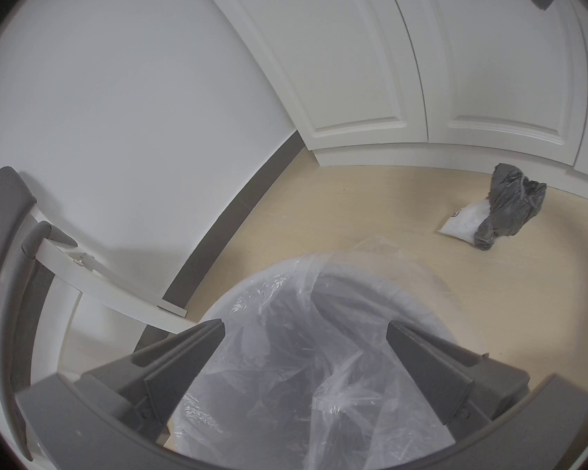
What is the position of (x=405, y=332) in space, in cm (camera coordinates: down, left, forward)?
(4.7, -5.4, 7.1)

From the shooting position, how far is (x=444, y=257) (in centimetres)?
28.1

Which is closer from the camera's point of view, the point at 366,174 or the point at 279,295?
the point at 279,295

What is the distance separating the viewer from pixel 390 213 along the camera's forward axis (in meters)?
0.406

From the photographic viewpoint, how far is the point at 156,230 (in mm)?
500

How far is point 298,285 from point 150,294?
1.928 ft

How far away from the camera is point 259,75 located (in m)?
0.615

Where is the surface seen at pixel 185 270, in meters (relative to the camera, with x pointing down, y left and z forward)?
(0.126, 0.390, 0.583)

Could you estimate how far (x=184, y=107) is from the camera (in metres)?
0.464

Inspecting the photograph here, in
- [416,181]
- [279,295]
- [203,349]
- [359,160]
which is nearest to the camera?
[203,349]

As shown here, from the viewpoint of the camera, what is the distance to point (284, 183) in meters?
0.747

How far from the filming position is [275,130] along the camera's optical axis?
749 mm

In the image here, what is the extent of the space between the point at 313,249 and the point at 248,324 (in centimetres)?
32.5

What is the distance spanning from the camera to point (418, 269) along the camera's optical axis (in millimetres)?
296

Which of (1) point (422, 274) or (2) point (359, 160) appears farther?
(2) point (359, 160)

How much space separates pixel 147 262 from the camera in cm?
49.0

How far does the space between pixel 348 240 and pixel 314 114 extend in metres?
0.390

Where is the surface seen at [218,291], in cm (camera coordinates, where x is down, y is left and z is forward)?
(18.3, 24.6, 55.0)

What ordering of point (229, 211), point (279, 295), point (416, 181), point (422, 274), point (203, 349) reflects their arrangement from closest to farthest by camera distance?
1. point (203, 349)
2. point (279, 295)
3. point (422, 274)
4. point (416, 181)
5. point (229, 211)

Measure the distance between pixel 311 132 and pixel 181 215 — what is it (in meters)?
0.517

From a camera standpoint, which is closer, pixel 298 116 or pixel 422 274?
pixel 422 274

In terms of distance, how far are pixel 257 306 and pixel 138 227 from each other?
21.65 inches
